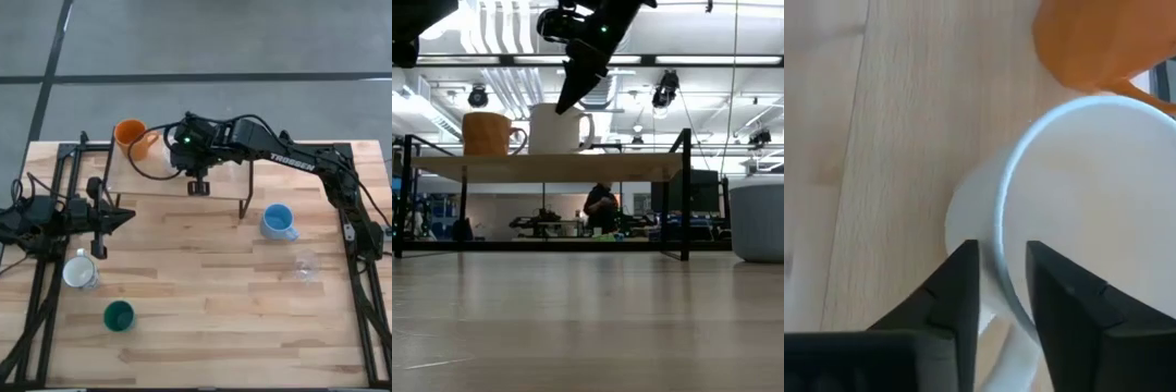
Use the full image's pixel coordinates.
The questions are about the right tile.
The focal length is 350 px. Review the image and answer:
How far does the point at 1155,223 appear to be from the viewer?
144 millimetres

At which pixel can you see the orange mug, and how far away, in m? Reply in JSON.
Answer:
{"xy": [1121, 43], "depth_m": 0.173}

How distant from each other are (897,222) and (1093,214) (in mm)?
94

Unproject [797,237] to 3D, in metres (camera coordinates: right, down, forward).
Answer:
(-0.150, 0.035, 0.290)

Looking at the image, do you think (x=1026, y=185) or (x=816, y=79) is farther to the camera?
(x=816, y=79)

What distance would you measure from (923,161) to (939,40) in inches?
2.91

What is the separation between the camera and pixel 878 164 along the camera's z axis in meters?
0.179

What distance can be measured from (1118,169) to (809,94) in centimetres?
27.9

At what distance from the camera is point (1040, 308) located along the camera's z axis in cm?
9.3

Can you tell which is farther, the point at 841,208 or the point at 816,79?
the point at 816,79

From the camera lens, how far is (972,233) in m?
0.119

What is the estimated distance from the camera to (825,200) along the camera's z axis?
303 mm

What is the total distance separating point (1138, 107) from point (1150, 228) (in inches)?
2.07

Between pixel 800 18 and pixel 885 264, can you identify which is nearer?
pixel 885 264

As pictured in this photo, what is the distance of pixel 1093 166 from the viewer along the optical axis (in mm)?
150

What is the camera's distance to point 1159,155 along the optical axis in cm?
13.3

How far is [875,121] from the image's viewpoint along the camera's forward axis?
0.183 meters

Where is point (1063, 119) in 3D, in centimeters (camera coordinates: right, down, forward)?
(3.0, -2.8, 12.7)
